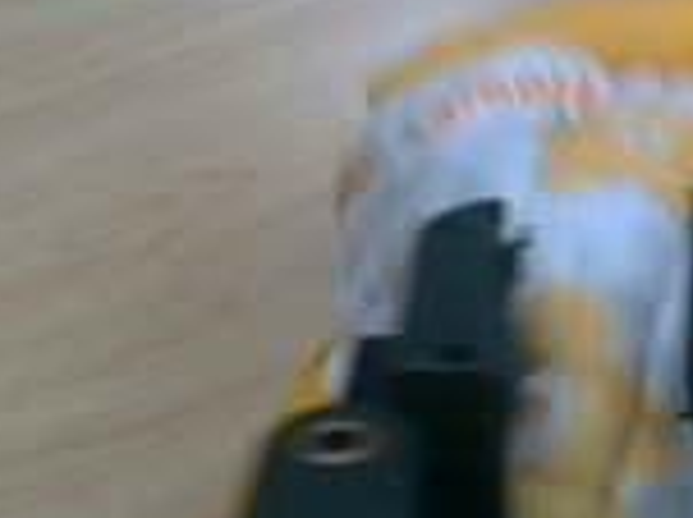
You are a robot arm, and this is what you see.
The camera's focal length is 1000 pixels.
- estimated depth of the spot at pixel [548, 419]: 99 millimeters.
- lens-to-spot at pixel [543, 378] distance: 103 millimeters.
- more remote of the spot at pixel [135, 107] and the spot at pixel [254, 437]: The spot at pixel [135, 107].
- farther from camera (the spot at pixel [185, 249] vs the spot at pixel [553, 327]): The spot at pixel [185, 249].
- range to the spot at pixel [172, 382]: 261 millimeters.
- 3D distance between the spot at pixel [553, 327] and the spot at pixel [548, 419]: 12 millimeters.
